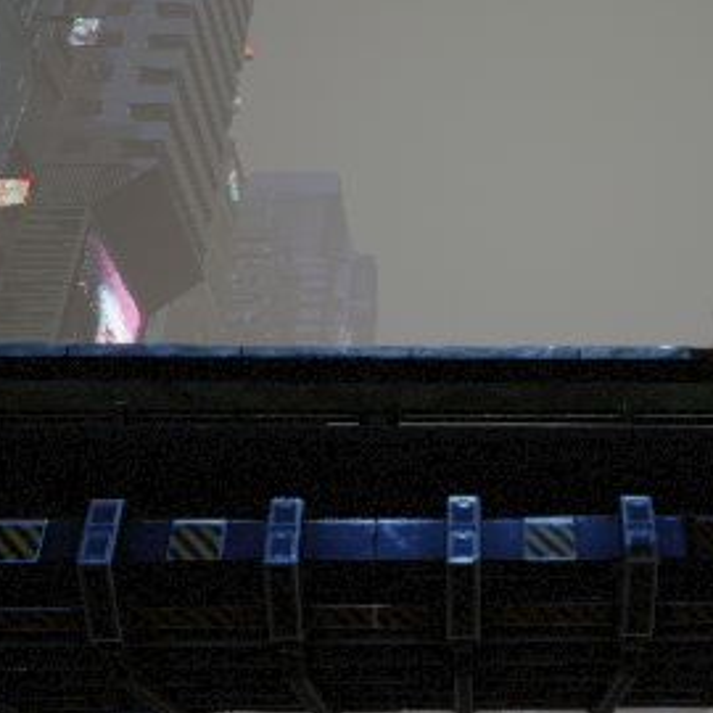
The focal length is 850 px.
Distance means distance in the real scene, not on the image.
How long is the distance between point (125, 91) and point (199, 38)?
325 inches

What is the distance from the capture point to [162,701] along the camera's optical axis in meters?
7.31

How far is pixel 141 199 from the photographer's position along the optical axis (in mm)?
51058

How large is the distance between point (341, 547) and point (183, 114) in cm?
5228

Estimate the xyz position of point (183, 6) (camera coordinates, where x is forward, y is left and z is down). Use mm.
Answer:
(59010, 9829, -20955)

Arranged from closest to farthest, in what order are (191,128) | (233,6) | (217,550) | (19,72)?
1. (217,550)
2. (19,72)
3. (191,128)
4. (233,6)

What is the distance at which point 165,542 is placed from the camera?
6.56 metres

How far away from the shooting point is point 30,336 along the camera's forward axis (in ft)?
145

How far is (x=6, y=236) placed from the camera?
47.1m

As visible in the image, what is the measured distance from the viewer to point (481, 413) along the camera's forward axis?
7.05 m

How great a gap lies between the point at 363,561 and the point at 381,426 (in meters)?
1.06

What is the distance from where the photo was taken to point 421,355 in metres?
6.34

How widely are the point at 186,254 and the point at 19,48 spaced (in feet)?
44.6

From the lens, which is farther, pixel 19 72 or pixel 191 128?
pixel 191 128

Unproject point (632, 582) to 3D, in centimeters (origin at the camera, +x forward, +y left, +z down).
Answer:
(588, -207, 169)

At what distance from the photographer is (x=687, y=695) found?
708 cm

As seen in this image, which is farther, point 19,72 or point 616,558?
point 19,72

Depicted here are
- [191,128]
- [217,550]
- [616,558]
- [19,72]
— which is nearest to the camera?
[616,558]

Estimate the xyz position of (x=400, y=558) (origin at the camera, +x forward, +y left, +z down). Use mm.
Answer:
(6232, -353, 1541)

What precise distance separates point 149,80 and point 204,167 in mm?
6415

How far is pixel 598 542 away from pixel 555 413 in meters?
1.28

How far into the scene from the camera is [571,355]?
6196 millimetres

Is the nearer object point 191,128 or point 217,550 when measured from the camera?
point 217,550
